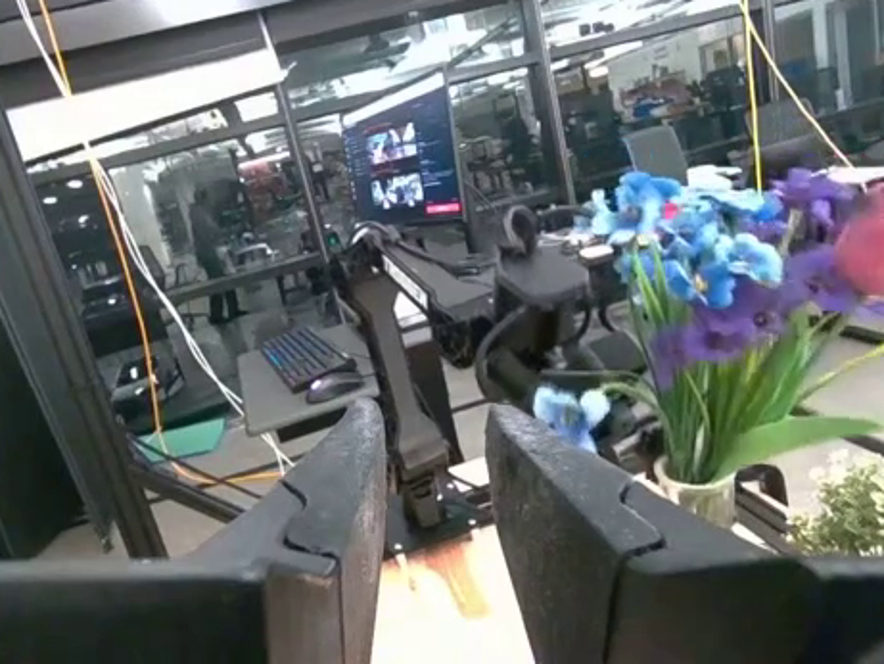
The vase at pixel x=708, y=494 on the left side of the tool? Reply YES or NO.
NO
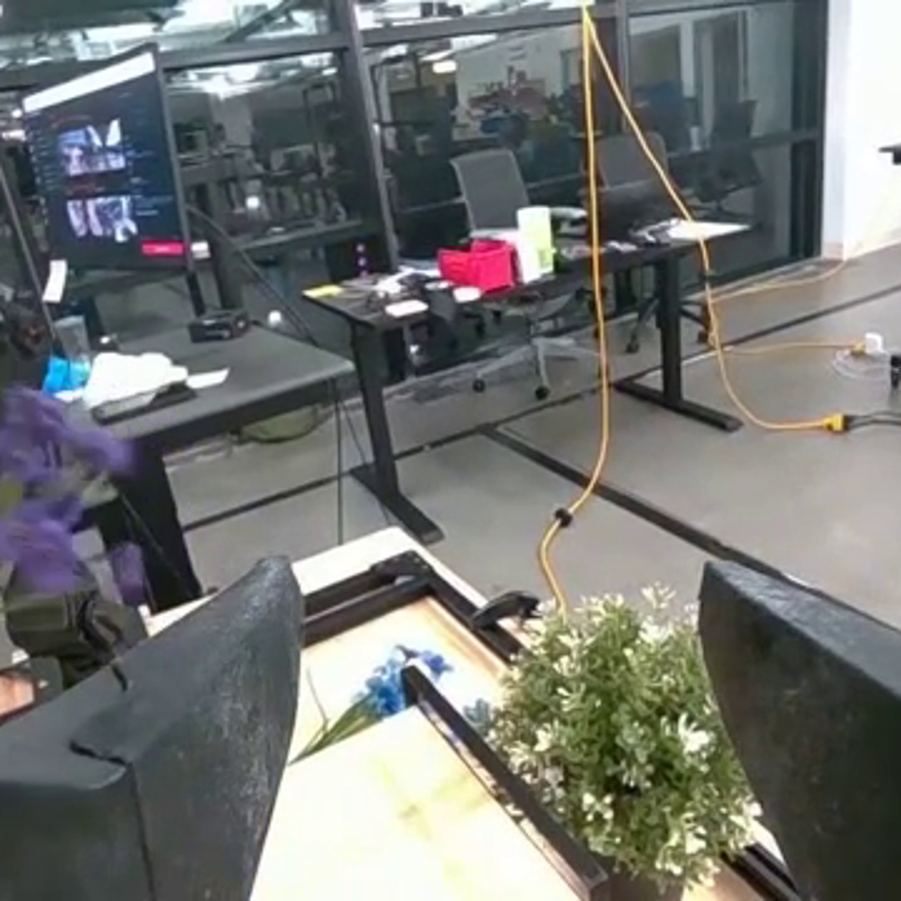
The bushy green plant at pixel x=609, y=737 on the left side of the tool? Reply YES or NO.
NO
